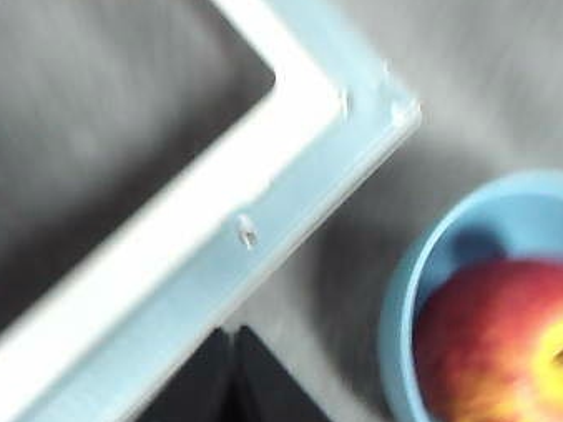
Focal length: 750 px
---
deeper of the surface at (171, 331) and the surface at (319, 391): the surface at (319, 391)
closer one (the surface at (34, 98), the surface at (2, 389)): the surface at (2, 389)
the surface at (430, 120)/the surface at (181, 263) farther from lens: the surface at (430, 120)
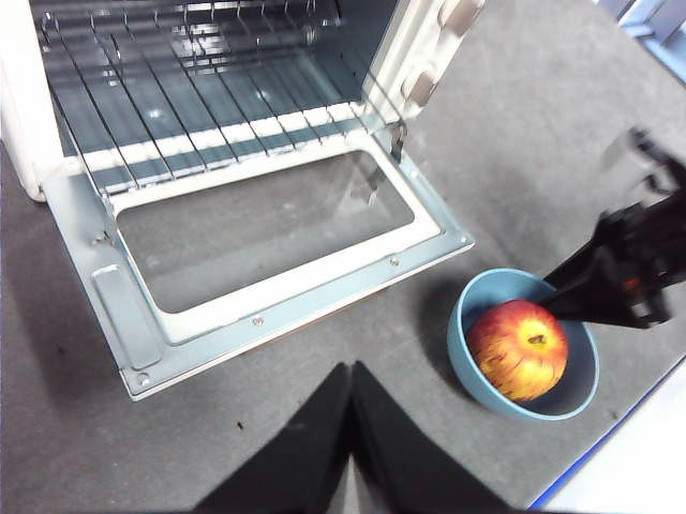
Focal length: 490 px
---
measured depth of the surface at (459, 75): 64 cm
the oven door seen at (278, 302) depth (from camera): 33 cm
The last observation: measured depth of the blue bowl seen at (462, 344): 35 cm
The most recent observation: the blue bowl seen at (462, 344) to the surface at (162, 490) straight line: 21 cm
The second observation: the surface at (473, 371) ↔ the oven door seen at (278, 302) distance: 15 cm
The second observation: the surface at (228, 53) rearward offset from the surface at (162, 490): 17 cm
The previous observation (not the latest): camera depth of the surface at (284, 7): 27 cm
